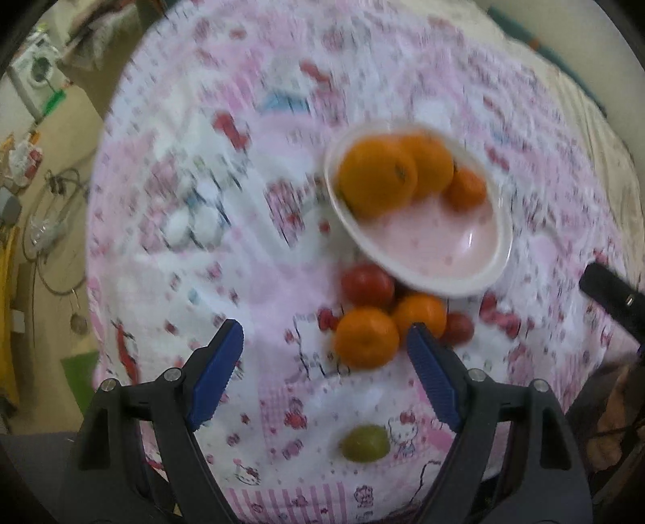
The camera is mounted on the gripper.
If I'm looking through this camera, how far away is the red tomato seen at column 368, row 284 in m? Return JSON.
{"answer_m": 0.164}
Range to the smaller red fruit seen at column 459, row 327 in m? Return JSON.
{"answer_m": 0.170}
Work out which of the green grape seen at column 365, row 443 and the pink cartoon-cat printed bedspread seen at column 209, row 169 is closer to the camera. Return JSON.
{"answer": "green grape"}
Camera-wise, the spot at pixel column 251, row 200 or the spot at pixel column 325, row 444, which is closer? Return JSON.
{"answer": "spot at pixel column 325, row 444"}
Camera-wise, the spot at pixel column 307, row 397 or the spot at pixel column 474, row 153, which is closer? Return JSON.
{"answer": "spot at pixel column 307, row 397"}
what is distance of the spot at pixel column 383, row 159 to the camera
Measure in m. Return JSON.
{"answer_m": 0.163}
how far apart the spot at pixel column 290, row 55 and the red tomato seen at column 368, row 284
Measure in m. Return JSON.
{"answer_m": 0.325}
Please tell me whether the spot at pixel column 290, row 55 or the spot at pixel column 410, row 267 is farther from the camera. Return JSON.
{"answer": "spot at pixel column 290, row 55"}
